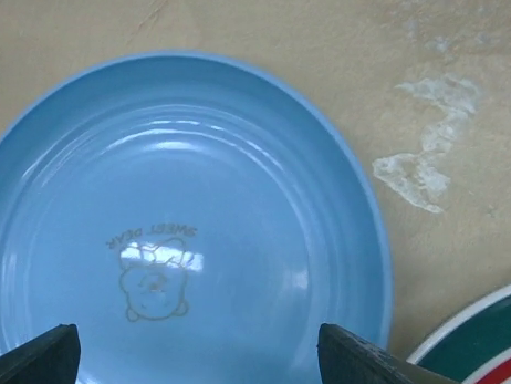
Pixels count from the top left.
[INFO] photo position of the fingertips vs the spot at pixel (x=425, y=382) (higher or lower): higher
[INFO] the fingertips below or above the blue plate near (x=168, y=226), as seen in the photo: below
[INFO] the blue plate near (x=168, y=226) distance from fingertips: 0.08 m
